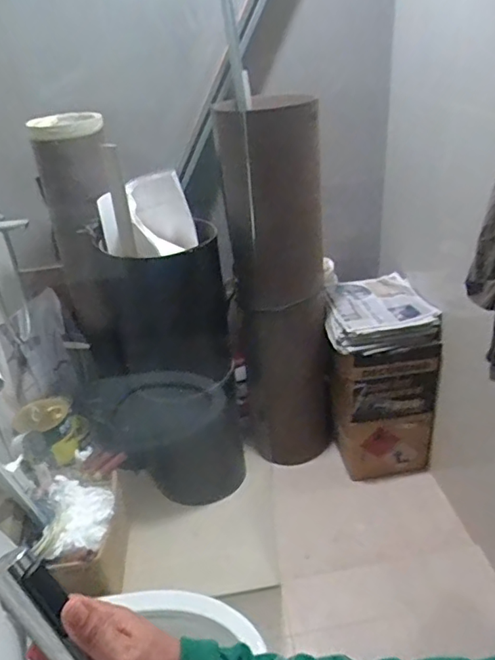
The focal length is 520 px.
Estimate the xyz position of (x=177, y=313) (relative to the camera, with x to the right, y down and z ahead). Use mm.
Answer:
(-243, -58, 1806)

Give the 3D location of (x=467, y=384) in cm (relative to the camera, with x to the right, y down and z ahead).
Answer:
(72.9, 18.2, 172.1)

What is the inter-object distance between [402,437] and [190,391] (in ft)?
2.54

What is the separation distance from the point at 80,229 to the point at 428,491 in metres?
1.50

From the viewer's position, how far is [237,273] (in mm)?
1673

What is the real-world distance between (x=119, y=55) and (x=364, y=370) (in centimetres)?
136.5

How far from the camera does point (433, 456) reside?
1.91 meters

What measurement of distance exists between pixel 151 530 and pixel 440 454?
1.06 meters

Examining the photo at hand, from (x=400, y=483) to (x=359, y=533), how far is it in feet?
0.96

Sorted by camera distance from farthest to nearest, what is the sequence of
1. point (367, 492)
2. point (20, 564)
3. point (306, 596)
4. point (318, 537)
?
point (367, 492)
point (318, 537)
point (306, 596)
point (20, 564)

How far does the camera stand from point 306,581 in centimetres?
150.5

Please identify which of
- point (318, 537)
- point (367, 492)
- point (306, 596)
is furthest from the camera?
point (367, 492)

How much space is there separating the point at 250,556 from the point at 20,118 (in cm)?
155.5

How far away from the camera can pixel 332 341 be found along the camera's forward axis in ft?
5.57

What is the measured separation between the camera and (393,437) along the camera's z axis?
6.023 feet

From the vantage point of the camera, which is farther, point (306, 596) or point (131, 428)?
point (131, 428)

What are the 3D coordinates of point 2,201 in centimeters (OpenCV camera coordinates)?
(-81.8, -43.1, 173.8)

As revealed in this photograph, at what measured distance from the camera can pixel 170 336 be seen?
6.153 feet

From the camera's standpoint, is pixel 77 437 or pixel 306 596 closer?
pixel 306 596

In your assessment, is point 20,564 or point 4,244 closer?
point 20,564

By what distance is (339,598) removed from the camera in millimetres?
1420

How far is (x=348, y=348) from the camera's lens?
5.449 ft

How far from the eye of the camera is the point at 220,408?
5.613ft
